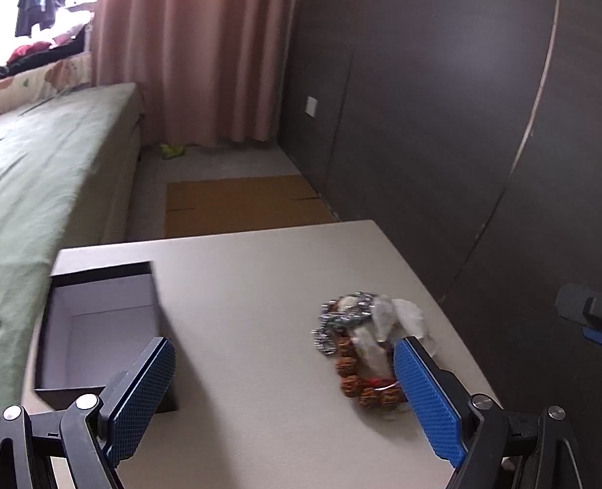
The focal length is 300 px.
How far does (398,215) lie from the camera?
0.867 meters

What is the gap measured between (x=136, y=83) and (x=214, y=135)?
532mm

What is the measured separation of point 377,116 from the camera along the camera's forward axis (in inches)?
34.73

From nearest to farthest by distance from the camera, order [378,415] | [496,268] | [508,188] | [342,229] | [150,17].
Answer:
1. [378,415]
2. [342,229]
3. [508,188]
4. [496,268]
5. [150,17]

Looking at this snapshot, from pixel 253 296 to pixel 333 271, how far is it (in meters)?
0.099

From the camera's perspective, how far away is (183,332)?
9.80 inches

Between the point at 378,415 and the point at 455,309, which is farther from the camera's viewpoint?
the point at 455,309

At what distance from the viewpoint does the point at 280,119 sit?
1670mm

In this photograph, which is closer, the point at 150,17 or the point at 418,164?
the point at 418,164

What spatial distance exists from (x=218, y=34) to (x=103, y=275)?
4.658 ft

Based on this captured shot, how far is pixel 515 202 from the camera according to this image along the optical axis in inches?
19.54

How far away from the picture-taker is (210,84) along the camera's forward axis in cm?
130.2

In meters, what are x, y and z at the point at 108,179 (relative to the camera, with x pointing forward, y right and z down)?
(0.649, -0.496, -0.175)

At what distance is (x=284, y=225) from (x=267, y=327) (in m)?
0.885

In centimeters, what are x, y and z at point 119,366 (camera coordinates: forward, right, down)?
(20.3, -15.2, 10.2)

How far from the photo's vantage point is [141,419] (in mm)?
68

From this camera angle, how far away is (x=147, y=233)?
3.249ft
